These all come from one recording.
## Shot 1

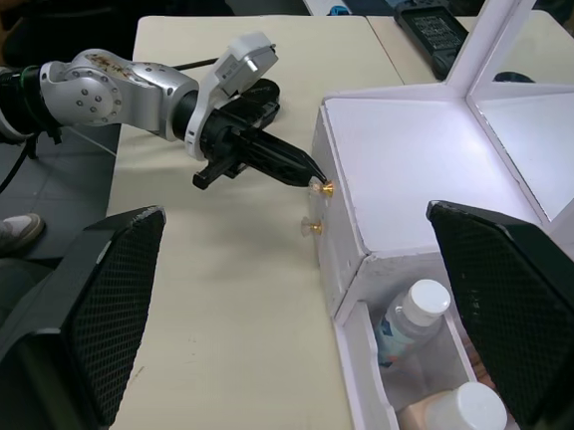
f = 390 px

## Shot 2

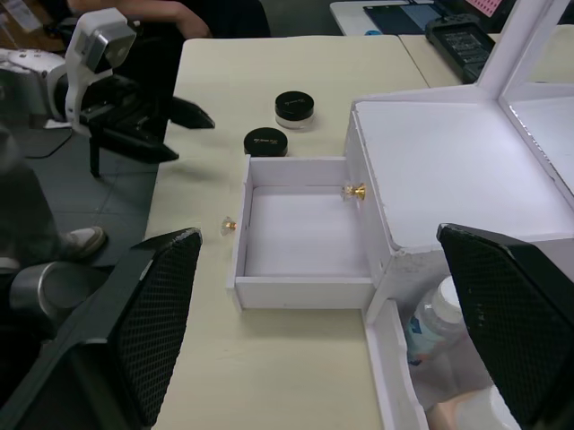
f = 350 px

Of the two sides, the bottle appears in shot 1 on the right.
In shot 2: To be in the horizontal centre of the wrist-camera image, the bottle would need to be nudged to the left.
